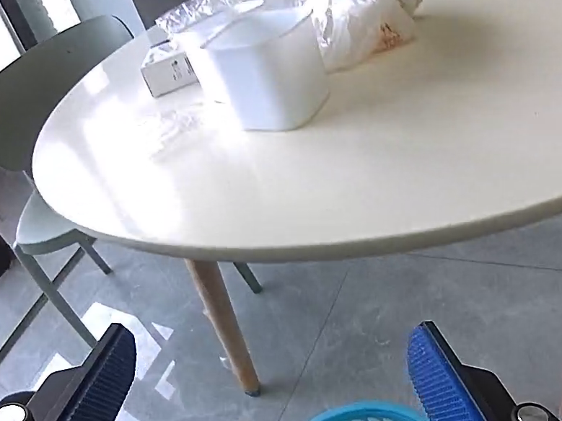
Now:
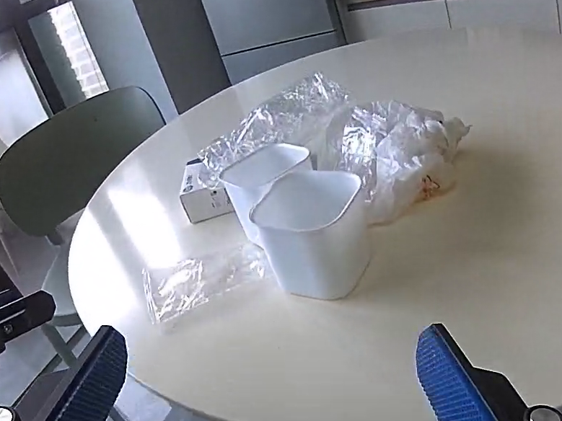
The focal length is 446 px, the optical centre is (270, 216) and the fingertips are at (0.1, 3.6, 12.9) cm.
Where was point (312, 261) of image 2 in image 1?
[265, 85]
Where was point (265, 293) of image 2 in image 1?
[224, 133]
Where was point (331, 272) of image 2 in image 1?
[285, 96]
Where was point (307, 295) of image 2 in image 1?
[265, 129]
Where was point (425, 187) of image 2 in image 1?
[384, 37]
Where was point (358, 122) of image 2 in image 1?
out of view
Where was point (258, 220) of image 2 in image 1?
[209, 47]
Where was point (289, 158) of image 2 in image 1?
[244, 10]
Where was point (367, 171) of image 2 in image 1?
[324, 21]
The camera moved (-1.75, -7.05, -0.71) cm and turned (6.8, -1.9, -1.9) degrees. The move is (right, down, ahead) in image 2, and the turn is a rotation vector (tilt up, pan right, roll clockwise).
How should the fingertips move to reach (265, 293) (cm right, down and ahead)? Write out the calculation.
In image 1: (224, 133)
Lens distortion: small
With the camera's turn undone = (224, 133) rotated by (-6.8, 1.9, 1.9) degrees = (241, 186)
Shift in y = 186 - 293 = -107 px
Pixels from centre = 186 - 216 = -30 px
Depth = (focal length * move down - pixels from centre * move ahead) / shift = (446 * (-7.05) - (-30) * (-0.71)) / (-107) = (-3144.3 - 21.3) / (-107) = -3165.6 / (-107) = 29.6 cm
Right of the camera = (x - centre x) * depth / focal length = (265 - 270) * 29.6 / 446 = -0.3 cm
Down from the camera = (y - centre y) * depth / focal length = (293 - 216) * 29.6 / 446 = 5.1 cm
Offset = (right, down, depth) - fingertips = (-0.3, 5.1, 29.6) - (0.1, 3.6, 12.9) = (-0.4, 1.5, 16.7) cm
Would the fingertips close on that exact spot? no
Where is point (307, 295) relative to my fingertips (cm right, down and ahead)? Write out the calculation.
In image 1: (265, 129)
Lens distortion: small
With the camera's turn undone = (265, 129) rotated by (-6.8, 1.9, 1.9) degrees = (282, 183)
Shift in y = 183 - 295 = -112 px
Pixels from centre = 183 - 216 = -33 px
Depth = (focal length * move down - pixels from centre * move ahead) / shift = (446 * (-7.05) - (-33) * (-0.71)) / (-112) = (-3144.3 - 23.43) / (-112) = -3167.73 / (-112) = 28.3 cm
Right of the camera = (x - centre x) * depth / focal length = (307 - 270) * 28.3 / 446 = 2.3 cm
Down from the camera = (y - centre y) * depth / focal length = (295 - 216) * 28.3 / 446 = 5.0 cm
Offset = (right, down, depth) - fingertips = (2.3, 5.0, 28.3) - (0.1, 3.6, 12.9) = (2.2, 1.4, 15.4) cm
Would the fingertips close on that exact spot? no
